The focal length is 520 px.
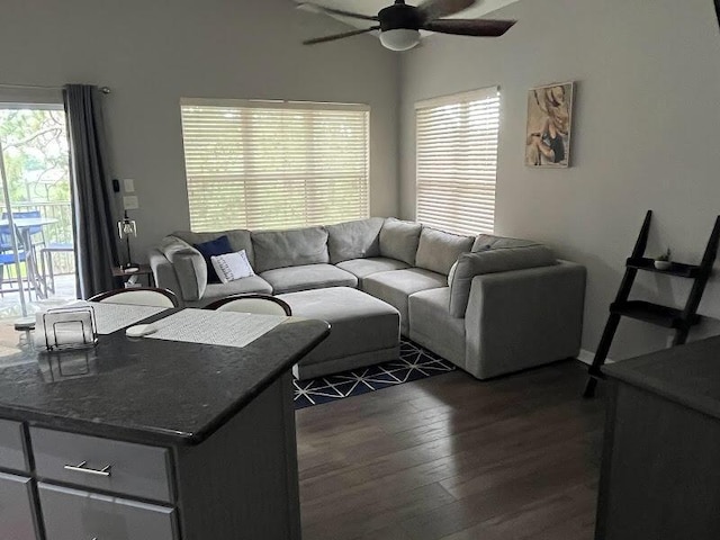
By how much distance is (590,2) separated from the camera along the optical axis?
3578 mm

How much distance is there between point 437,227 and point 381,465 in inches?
131

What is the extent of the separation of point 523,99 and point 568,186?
2.81 ft

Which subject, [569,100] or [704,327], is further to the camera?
[569,100]

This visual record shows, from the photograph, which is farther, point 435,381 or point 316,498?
point 435,381

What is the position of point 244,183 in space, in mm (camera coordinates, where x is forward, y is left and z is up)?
(5375, 1193, 891)

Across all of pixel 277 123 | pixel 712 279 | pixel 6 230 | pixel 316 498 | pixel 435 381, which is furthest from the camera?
pixel 277 123

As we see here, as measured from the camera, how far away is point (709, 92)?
292 cm

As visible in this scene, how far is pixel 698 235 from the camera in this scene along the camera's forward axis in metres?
3.09

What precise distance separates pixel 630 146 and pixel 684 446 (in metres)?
2.50

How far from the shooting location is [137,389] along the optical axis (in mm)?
1353

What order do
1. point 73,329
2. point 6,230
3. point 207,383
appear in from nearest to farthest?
point 207,383 < point 73,329 < point 6,230

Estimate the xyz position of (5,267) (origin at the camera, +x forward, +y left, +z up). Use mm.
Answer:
(4793, 3275, 26)

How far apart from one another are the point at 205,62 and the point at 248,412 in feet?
14.0

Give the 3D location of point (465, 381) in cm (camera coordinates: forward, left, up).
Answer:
(358, -72, -77)

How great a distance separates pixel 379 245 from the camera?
5.74m

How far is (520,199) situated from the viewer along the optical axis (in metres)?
4.39

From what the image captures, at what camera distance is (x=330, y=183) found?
5828 mm

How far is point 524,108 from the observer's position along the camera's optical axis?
4223 mm

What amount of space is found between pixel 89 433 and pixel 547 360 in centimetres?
328

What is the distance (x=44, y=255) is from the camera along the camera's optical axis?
5137mm

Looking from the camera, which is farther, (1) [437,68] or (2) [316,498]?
(1) [437,68]

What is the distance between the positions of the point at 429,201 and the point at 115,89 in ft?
10.6
